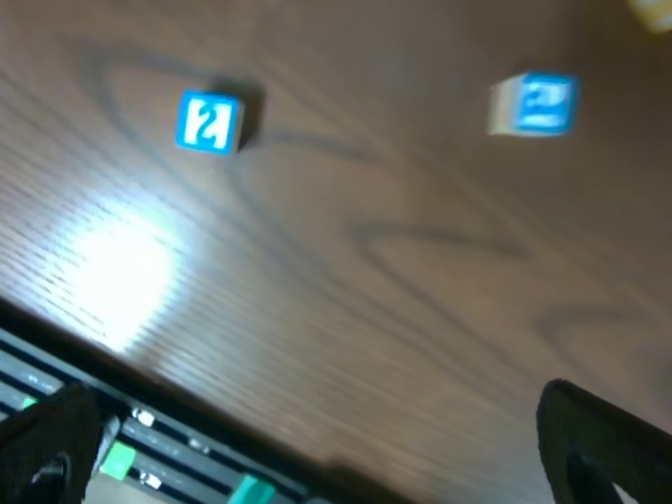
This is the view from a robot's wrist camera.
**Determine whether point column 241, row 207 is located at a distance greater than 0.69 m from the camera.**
no

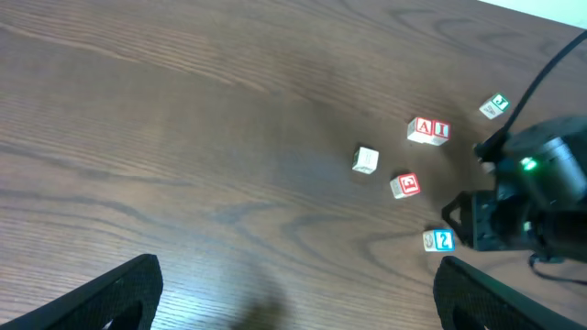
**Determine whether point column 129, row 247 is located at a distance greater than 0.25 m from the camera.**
yes

